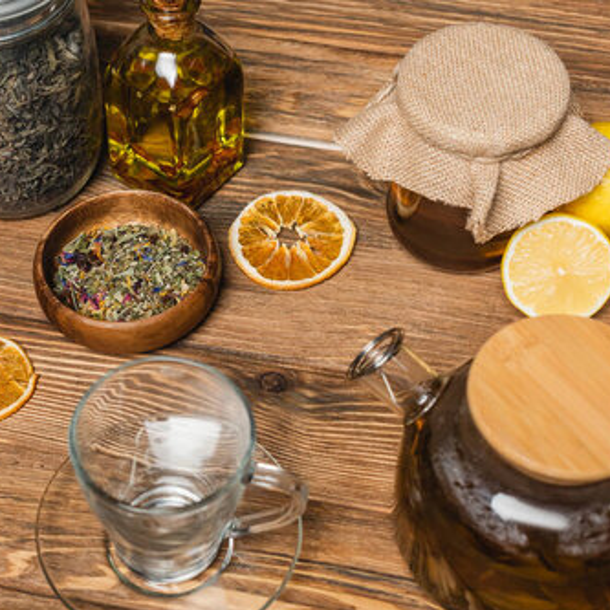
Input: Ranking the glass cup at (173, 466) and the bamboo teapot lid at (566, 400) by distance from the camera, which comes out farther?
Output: glass cup
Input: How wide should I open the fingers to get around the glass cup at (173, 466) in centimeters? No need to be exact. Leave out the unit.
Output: 9
